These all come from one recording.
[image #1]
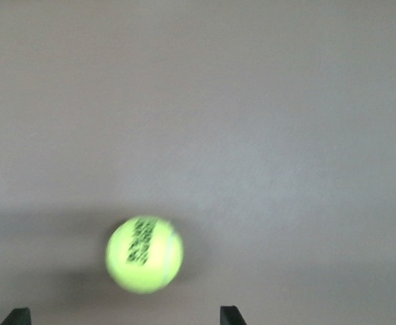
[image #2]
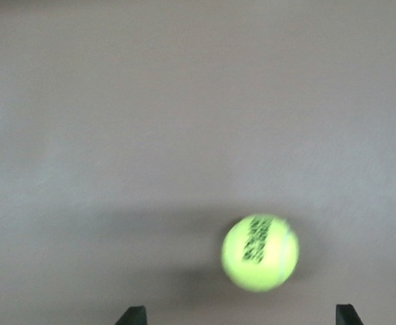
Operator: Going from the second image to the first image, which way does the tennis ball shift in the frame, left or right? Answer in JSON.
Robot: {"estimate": "left"}
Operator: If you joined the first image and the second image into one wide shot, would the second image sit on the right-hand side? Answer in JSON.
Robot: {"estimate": "no"}
